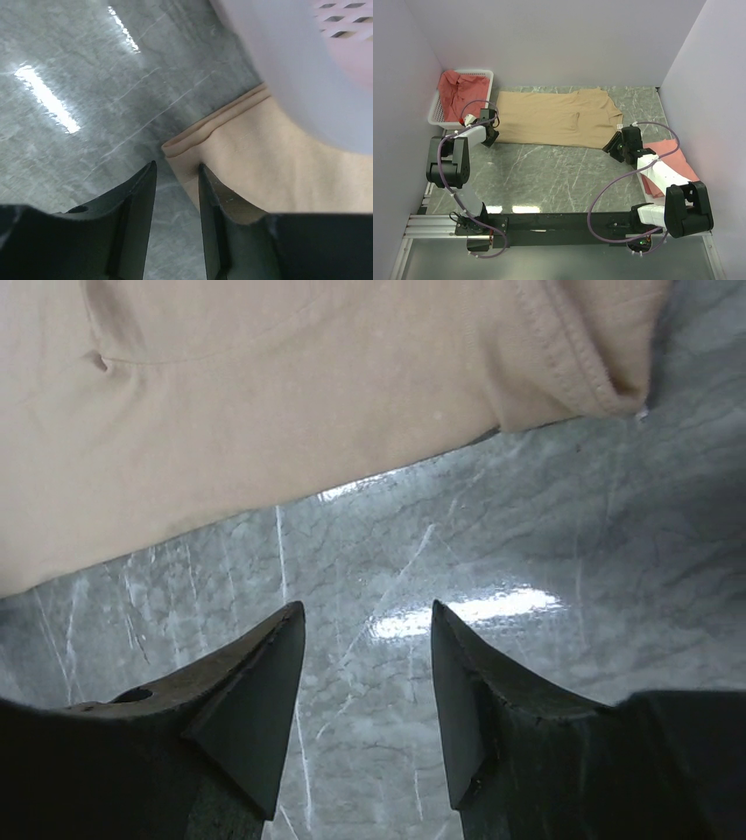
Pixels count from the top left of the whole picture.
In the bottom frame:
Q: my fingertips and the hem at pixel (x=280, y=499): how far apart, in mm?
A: 100mm
